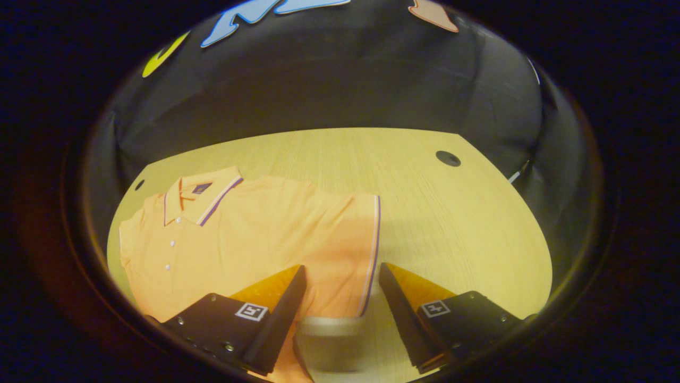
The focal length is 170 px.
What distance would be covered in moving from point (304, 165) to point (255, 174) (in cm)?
8.2

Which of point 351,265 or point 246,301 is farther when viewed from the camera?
point 351,265

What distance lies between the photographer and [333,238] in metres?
0.16

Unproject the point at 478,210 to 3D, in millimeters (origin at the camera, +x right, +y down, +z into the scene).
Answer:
(193, 23, 179)

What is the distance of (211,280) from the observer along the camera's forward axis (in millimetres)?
112

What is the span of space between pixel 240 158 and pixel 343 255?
0.29 metres

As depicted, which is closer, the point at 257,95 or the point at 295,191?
the point at 295,191

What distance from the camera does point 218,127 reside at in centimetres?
32.5

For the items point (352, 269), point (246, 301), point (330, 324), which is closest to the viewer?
point (246, 301)

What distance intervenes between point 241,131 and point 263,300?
427 mm

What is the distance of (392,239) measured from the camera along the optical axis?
0.16 meters

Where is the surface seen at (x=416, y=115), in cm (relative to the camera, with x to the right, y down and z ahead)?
(18.8, -22.8, 35.0)

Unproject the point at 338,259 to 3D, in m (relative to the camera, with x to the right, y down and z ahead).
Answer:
(-0.002, 0.065, 0.143)

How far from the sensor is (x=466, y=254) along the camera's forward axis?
135 millimetres

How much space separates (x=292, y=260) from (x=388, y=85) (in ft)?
1.31

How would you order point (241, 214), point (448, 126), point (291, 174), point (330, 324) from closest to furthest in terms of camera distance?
point (330, 324) → point (241, 214) → point (291, 174) → point (448, 126)

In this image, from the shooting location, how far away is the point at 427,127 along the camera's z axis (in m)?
0.38

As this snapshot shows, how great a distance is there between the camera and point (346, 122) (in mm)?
369

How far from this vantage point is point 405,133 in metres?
0.36

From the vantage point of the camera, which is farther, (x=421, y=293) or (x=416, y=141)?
(x=416, y=141)

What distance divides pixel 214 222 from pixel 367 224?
0.19 m

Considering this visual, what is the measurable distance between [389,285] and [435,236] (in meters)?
0.08

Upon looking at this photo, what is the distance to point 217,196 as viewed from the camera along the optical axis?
20.4 centimetres
